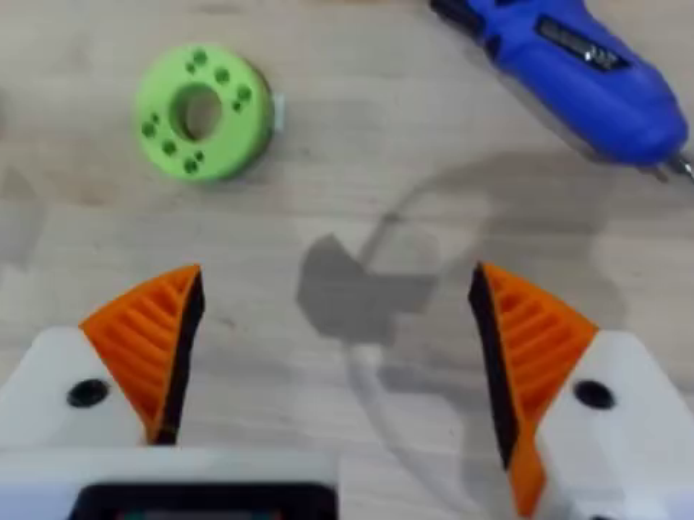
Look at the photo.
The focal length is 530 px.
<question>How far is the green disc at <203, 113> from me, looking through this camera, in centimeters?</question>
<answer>34.8 centimetres.</answer>
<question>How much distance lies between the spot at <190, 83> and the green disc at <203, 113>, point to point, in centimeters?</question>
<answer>2.3 centimetres.</answer>
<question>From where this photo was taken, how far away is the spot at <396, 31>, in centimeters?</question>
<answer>32.3 centimetres.</answer>
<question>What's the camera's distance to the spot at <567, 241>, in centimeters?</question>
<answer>31.4 centimetres.</answer>
